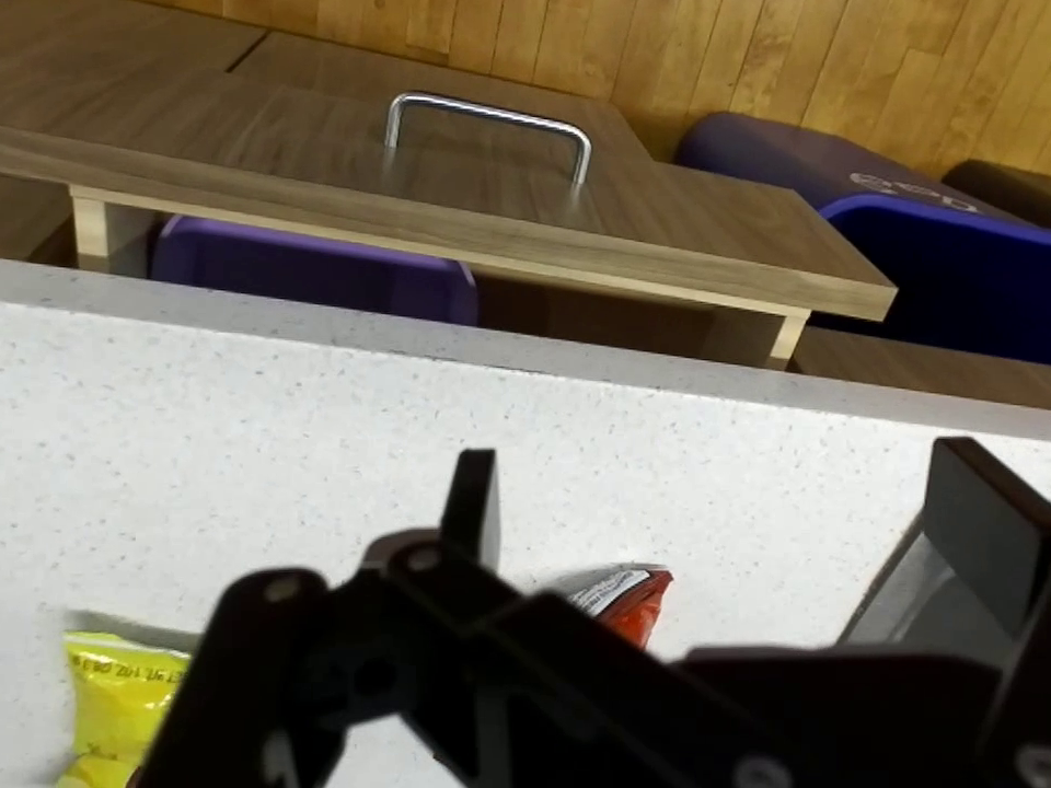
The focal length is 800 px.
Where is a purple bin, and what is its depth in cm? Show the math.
Pixel: (218, 255)
Edges: (156, 246), (475, 294)
Size in pixels = √((475 − 156)² + (294 − 246)²) = 323 px
Physical size ≈ 17.5 cm
Distance from the camera = focal length × physical size ÷ size in pixels = 800 × 17.5 ÷ 323 = 43.3 cm
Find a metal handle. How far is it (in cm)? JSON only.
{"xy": [412, 96], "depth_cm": 41.4}
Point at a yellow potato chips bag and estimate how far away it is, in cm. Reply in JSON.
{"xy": [125, 674], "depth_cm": 39.9}
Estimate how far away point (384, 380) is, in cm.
35.5
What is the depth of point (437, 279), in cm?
48.8
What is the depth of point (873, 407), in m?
0.417
